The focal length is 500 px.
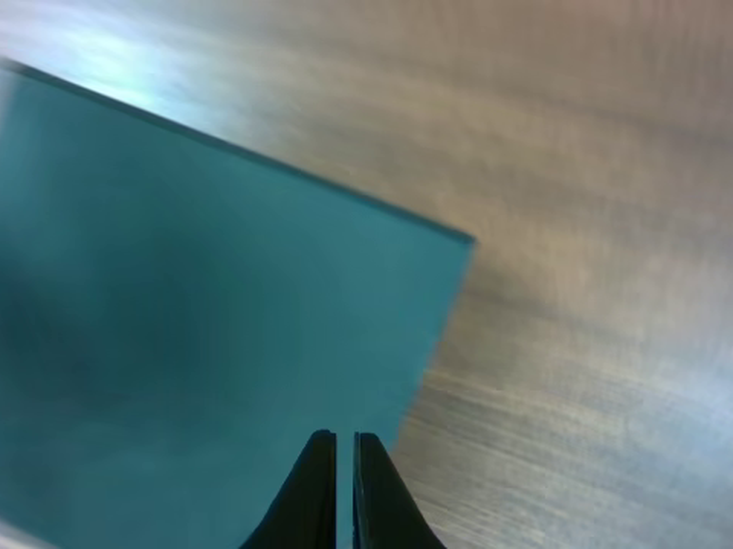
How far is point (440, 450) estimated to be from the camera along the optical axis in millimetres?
261

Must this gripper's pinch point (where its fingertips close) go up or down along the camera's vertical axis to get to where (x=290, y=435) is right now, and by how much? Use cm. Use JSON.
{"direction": "down", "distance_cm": 2.4}

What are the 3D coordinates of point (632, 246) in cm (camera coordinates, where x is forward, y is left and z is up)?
(25.2, -13.3, 1.4)

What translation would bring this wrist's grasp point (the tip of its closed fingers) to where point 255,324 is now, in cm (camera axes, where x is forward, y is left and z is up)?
(8.3, 3.6, 1.7)

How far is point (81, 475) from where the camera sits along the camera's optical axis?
18.7cm

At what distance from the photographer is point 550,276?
255mm

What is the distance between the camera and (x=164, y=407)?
182 millimetres

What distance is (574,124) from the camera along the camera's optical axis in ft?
0.834

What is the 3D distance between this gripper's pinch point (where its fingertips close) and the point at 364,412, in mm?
85

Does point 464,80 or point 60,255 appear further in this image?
point 464,80

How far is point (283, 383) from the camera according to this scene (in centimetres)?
17.8

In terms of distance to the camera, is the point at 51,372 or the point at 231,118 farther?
the point at 231,118

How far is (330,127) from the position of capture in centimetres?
26.5

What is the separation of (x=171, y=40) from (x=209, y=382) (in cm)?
20.1

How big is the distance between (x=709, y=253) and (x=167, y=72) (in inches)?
11.81

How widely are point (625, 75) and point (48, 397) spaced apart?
0.301 meters

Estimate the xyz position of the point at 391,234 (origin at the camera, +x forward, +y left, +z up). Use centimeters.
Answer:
(17.6, -0.9, 1.4)

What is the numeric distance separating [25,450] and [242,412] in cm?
9.3

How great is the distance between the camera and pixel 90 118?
18.9 centimetres

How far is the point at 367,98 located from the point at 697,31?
16.6cm

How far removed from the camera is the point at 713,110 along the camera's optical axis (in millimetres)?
249

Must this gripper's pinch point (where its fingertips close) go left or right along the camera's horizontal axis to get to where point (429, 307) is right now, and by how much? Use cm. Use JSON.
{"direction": "right", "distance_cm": 2.6}

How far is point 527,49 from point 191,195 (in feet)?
0.611

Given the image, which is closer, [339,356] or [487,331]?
[339,356]

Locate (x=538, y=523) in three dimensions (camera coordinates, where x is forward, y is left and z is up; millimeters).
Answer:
(257, -88, -128)
